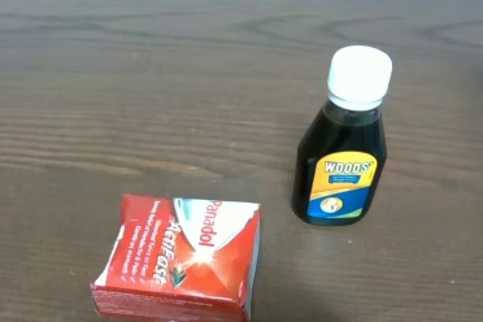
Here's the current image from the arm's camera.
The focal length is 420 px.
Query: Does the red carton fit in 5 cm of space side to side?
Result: No.
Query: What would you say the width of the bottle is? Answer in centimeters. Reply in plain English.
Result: Just about 4.3 cm.
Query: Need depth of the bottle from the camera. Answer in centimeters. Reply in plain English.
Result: It's about 23.5 cm away.
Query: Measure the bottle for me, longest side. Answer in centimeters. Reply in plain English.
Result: 11.1 cm, roughly.
